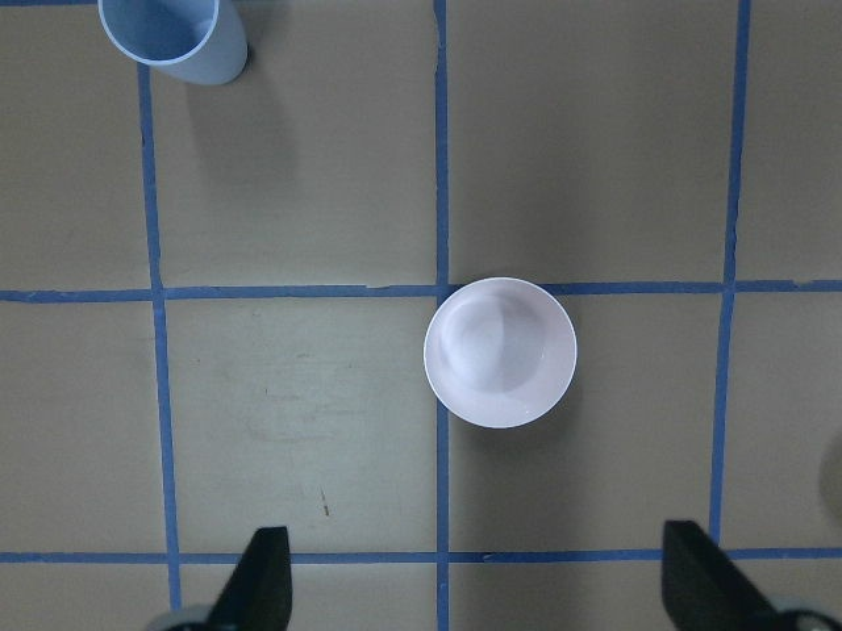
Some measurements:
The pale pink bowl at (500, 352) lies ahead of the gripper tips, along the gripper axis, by 35.7cm.
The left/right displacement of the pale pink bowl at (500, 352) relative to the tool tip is 4.9cm right.
